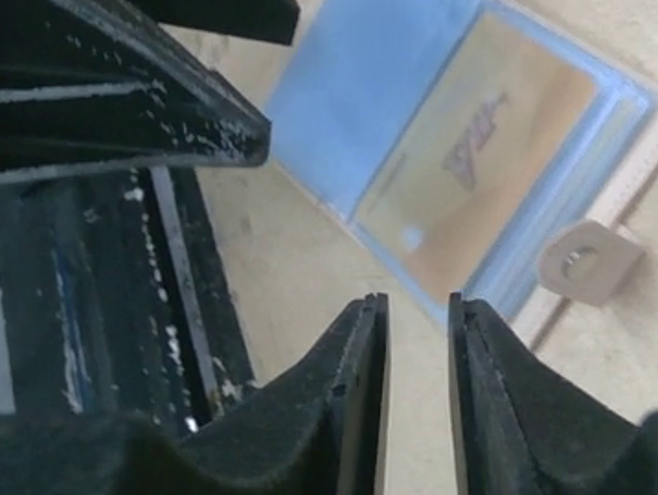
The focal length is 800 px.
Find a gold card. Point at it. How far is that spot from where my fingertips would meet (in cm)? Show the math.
Where the fingertips would meet: pixel (416, 348), depth ~ 14.6 cm
Gold card: pixel (510, 96), depth ~ 25.6 cm
Forward = object depth - fingertip depth = 25.6 - 14.6 = 11.0 cm
Right of the fingertips ~ 2.8 cm
Down from the fingertips ~ -5.3 cm
Straight-line distance = sqrt(forward**2 + right**2 + down**2) = sqrt(11.0**2 + 2.8**2 + (-5.3)**2) = 12.5 cm
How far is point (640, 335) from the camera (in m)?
0.232
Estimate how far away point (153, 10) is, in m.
0.255
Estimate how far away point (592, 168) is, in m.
0.245
